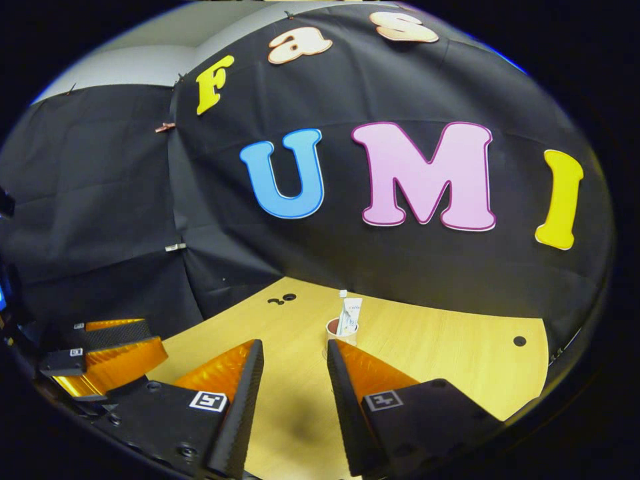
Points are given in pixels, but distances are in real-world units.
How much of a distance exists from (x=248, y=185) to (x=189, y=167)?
16.22 inches

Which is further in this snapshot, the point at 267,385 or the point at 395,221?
the point at 395,221

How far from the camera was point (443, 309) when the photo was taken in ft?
2.12

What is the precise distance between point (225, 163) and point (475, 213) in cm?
90.2

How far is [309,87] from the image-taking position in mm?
499

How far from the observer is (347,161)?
57.5cm

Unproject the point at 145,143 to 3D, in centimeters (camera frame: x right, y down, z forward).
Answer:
(-81.7, -54.8, 66.6)

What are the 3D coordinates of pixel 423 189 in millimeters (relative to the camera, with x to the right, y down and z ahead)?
(282, -154, 519)

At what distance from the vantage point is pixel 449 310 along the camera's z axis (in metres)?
0.64

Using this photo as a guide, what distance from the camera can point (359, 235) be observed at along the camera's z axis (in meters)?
0.68

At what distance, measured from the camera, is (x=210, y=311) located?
3.342 feet

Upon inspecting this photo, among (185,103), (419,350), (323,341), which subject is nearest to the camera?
(419,350)

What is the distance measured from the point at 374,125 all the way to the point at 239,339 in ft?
2.70

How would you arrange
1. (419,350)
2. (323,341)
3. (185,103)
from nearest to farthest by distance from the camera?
(419,350) → (323,341) → (185,103)

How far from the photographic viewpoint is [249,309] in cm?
75.8

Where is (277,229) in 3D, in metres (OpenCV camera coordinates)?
(-0.167, -0.049, 0.822)

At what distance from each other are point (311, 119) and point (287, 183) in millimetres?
258

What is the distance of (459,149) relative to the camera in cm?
41.6

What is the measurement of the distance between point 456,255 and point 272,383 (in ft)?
2.12

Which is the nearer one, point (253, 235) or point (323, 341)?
point (323, 341)

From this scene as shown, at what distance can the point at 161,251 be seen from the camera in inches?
32.93

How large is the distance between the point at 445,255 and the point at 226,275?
3.281 ft

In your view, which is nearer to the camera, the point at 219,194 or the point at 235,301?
the point at 219,194
